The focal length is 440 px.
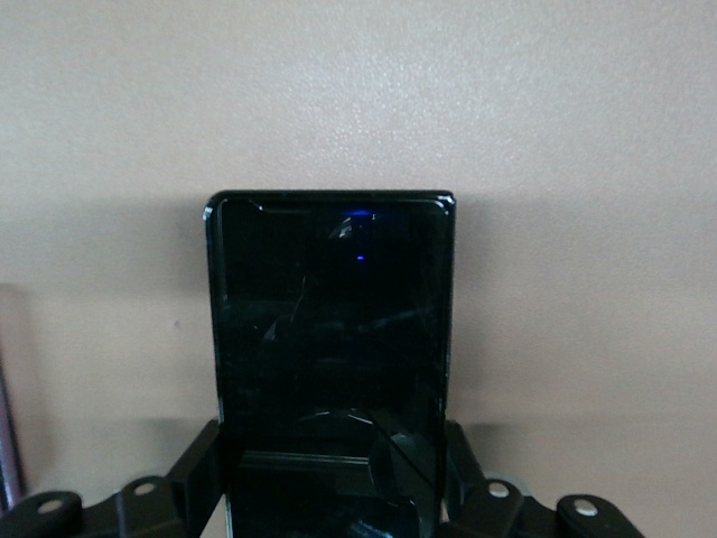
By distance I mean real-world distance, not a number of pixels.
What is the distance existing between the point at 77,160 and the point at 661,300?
0.600ft

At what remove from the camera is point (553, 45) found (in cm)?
11.9

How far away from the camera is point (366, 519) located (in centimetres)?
13.5

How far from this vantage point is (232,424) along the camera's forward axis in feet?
0.43

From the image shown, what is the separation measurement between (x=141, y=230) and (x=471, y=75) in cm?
10.7

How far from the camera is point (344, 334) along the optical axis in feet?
0.41

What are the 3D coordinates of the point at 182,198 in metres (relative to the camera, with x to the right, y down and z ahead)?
(-0.054, -0.022, 0.130)

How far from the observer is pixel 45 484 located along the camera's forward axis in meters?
0.15

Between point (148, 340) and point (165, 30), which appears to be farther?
point (148, 340)

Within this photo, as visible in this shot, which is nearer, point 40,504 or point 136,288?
point 40,504

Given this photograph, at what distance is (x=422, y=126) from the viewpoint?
12.4 centimetres

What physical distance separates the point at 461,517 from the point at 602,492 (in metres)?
0.09

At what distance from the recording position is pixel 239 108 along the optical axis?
124 millimetres

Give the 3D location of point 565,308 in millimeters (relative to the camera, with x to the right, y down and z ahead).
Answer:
(64, 11, 135)

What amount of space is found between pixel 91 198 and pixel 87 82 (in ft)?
0.11

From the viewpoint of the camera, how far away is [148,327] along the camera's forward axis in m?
0.14

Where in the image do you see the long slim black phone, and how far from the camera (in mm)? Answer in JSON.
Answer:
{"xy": [333, 335], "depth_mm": 126}
